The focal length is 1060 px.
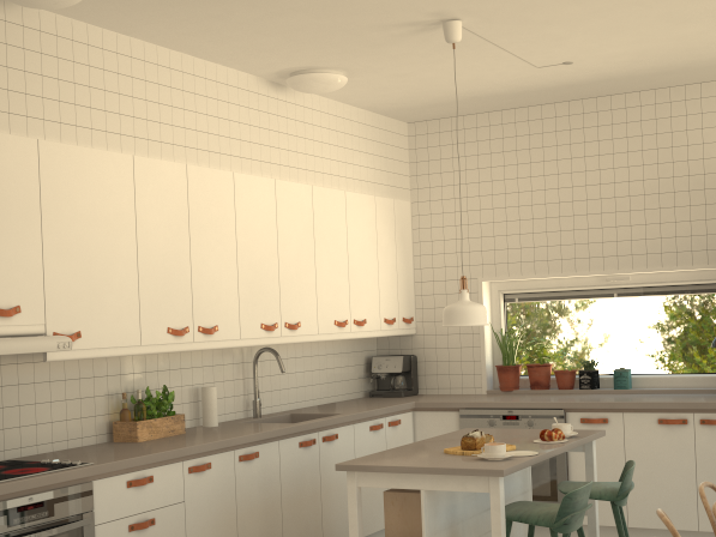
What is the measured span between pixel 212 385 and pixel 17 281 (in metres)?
1.84

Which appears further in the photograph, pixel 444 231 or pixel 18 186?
pixel 444 231

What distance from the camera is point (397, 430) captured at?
22.5 ft

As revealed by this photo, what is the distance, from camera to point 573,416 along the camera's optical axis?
6.51 m

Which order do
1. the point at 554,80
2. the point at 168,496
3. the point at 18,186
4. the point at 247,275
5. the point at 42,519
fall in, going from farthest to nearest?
the point at 554,80
the point at 247,275
the point at 168,496
the point at 18,186
the point at 42,519

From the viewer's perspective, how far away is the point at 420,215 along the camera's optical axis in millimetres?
7684

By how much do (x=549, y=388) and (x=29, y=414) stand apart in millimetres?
3686

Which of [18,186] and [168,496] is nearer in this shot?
[18,186]

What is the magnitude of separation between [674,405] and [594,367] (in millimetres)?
952

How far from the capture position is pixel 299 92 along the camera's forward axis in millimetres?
6499

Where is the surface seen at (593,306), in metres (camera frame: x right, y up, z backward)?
(1.60, -0.26, -7.21)

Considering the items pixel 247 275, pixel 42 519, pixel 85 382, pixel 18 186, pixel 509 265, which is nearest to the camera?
pixel 42 519

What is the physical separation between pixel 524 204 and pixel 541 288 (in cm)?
60

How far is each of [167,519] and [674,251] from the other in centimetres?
371

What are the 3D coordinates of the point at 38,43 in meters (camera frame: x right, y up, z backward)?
(-1.38, 0.97, -4.69)

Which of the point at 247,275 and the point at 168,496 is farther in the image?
the point at 247,275

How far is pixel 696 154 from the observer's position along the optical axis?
22.1ft

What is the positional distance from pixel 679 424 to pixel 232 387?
8.68 feet

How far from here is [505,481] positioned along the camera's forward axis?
17.3 feet

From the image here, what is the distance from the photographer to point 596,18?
17.0ft

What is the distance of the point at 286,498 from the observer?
5.69m

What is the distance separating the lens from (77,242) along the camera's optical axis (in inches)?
189

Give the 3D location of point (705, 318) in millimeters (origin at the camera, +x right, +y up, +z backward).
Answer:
(2258, -323, -6841)
